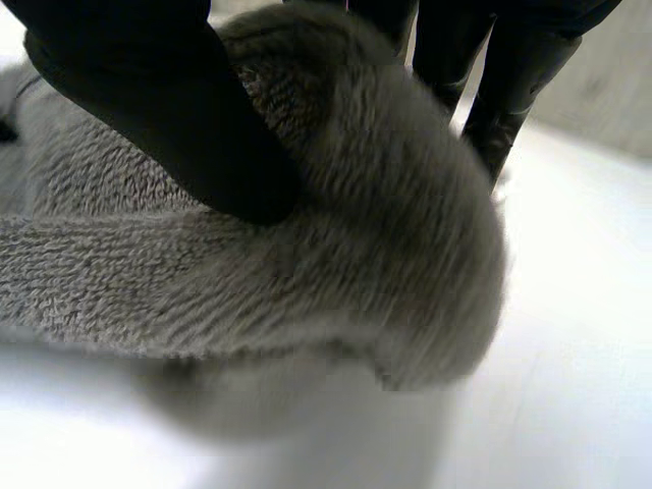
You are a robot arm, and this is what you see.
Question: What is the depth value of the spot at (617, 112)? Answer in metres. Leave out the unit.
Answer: 0.552

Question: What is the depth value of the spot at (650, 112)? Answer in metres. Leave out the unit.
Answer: 0.532

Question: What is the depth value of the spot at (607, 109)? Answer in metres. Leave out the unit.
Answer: 0.557

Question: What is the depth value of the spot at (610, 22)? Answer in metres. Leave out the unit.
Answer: 0.520

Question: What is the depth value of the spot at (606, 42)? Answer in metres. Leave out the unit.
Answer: 0.530

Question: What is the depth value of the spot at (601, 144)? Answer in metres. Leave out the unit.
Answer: 0.574

